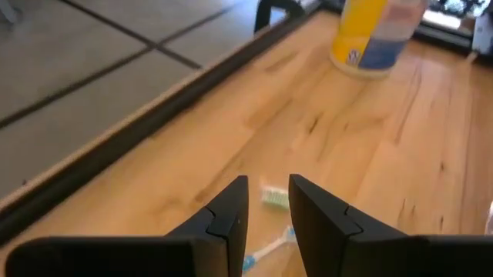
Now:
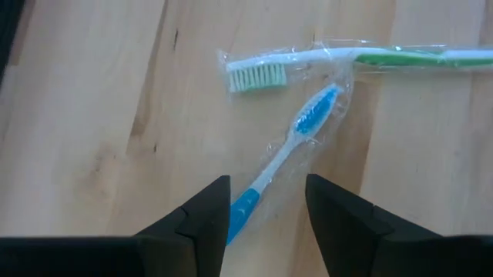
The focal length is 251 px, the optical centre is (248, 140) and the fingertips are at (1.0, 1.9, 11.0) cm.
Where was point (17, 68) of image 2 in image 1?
[153, 141]
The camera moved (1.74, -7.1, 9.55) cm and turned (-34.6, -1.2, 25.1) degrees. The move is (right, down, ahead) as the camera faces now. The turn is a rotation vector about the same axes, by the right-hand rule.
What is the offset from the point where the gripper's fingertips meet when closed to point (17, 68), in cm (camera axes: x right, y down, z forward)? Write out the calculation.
Same point in image 1: (153, 141)
Lens distortion: small
With the camera's turn undone = (153, 141) rotated by (34.6, 1.2, -25.1) degrees = (120, 26)
Parallax in x = 120 - 17 = 103 px
Pixels from centre = 120 - 248 = -128 px
Depth = (focal length × move right - pixels from centre × move ahead) / parallax = (251 × 1.74 - (-128) × 9.55) / 103 = (436.74 - (-1222.4)) / 103 = 1659.14 / 103 = 16.1 cm
Right of the camera ≈ -15.0 cm
Down from the camera ≈ -4.7 cm
Offset = (right, down, depth) - fingertips = (-15.0, -4.7, 16.1) - (1.0, 1.9, 11.0) = (-16.0, -6.6, 5.1) cm
If I closed now, would that point be between the fingertips? no
